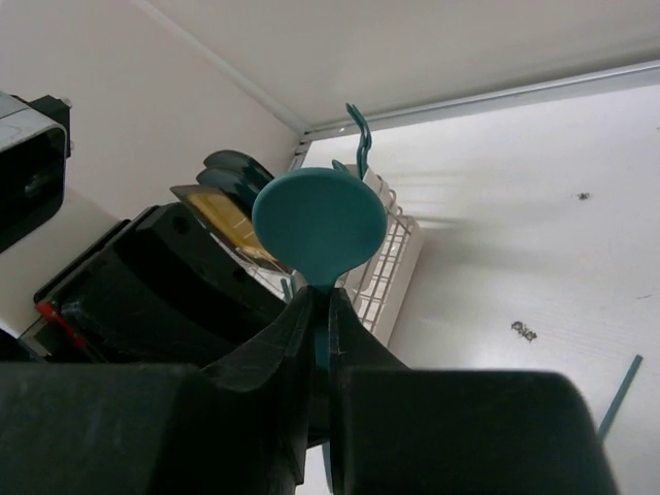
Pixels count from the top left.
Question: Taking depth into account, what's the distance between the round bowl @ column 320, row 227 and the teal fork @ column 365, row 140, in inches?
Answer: About 13 inches.

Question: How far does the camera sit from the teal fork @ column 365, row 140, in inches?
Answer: About 17 inches.

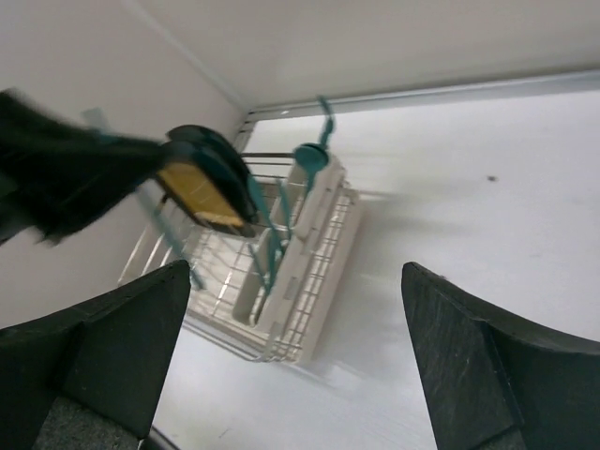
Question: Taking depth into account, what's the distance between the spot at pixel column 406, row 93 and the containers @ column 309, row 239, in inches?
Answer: About 15 inches.

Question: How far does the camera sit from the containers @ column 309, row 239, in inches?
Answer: About 19 inches.

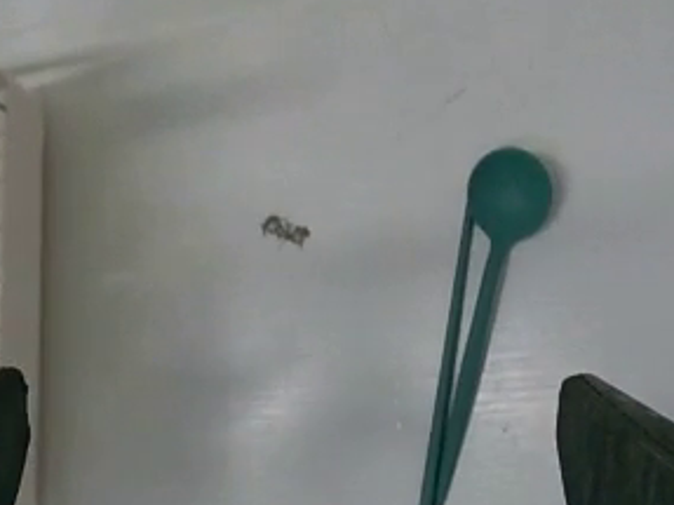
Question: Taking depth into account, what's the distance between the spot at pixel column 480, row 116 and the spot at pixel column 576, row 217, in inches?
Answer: About 3 inches.

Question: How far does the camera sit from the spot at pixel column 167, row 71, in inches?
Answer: About 22 inches.

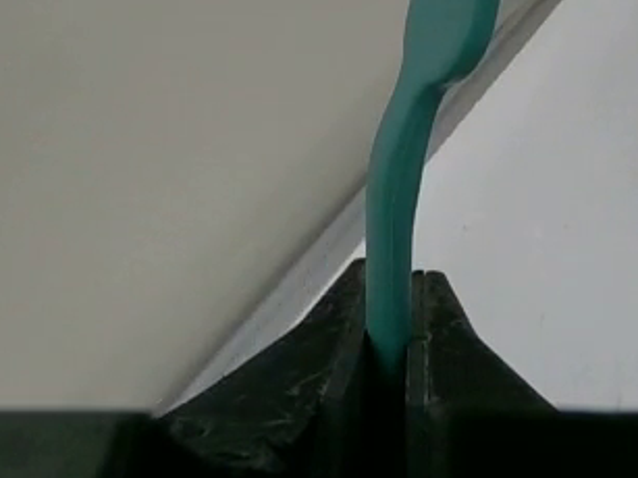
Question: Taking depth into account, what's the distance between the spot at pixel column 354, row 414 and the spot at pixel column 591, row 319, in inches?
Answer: About 21 inches.

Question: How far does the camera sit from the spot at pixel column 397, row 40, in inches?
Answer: About 28 inches.

